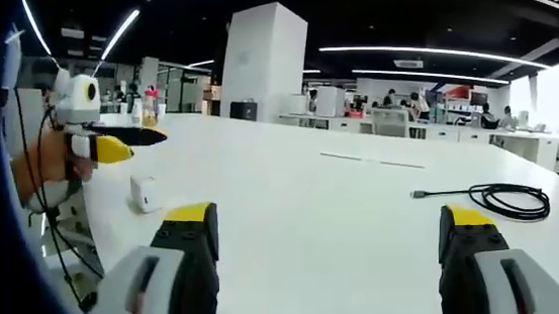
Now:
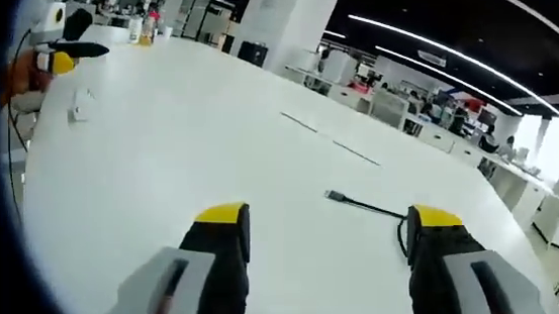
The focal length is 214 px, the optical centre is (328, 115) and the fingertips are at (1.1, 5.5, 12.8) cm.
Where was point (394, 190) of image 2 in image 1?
[449, 178]
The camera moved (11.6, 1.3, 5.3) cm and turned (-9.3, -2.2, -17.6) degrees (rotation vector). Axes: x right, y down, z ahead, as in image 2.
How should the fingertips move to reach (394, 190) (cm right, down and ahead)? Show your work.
In image 1: (449, 178)
Lens distortion: too large to triangulate
Estimated depth ≈ 35.8 cm
Right of the camera ≈ 12.0 cm
Down from the camera ≈ 13.7 cm
Offset = (right, down, depth) - fingertips = (12.0, 13.7, 35.8) - (1.1, 5.5, 12.8) = (10.9, 8.2, 23.0) cm
Between the fingers? no
